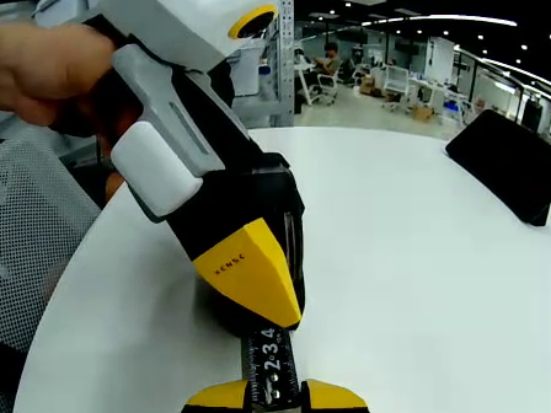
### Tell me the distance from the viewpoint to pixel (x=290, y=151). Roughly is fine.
I'd say 38cm.

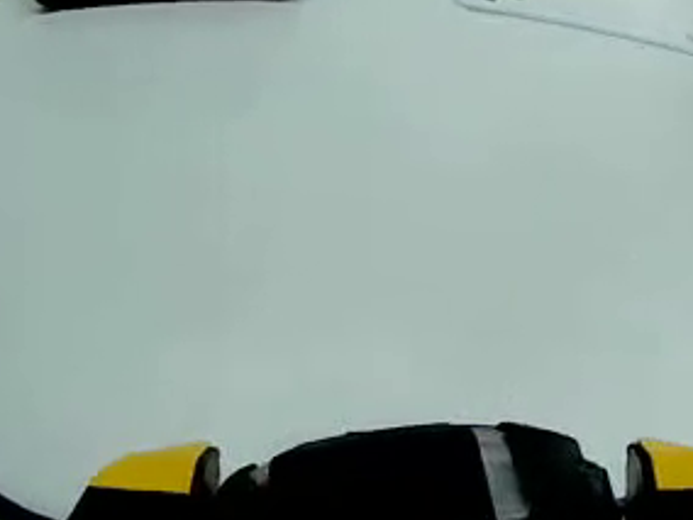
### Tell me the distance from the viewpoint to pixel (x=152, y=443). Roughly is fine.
I'd say 16cm.

